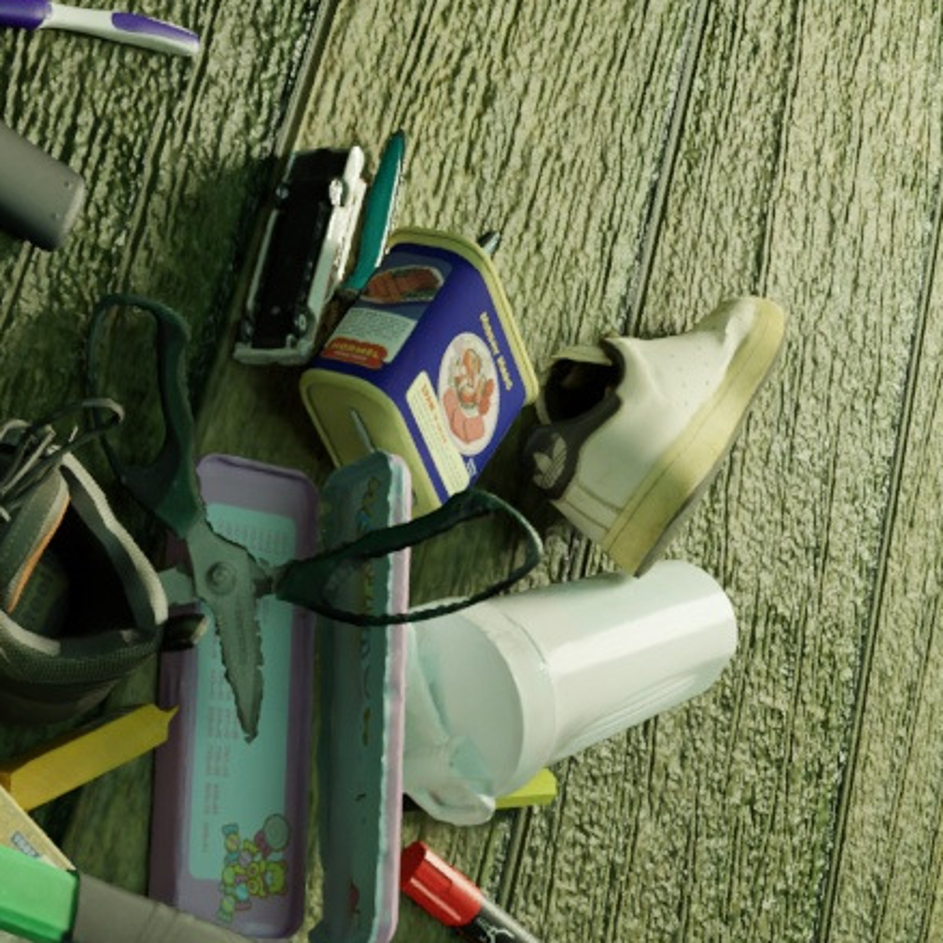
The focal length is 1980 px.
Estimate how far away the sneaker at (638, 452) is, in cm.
103.1
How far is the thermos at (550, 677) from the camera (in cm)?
94.6
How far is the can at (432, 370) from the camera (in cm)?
91.6
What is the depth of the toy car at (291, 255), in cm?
91.9
